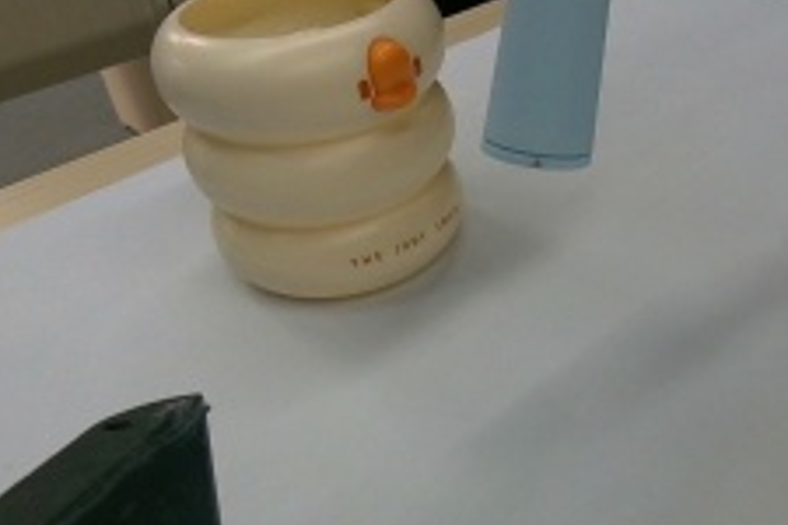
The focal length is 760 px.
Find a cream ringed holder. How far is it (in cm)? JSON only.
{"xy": [309, 124], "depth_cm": 24.9}
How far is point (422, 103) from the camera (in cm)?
27.4
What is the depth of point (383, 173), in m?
0.269
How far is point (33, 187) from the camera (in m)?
0.436
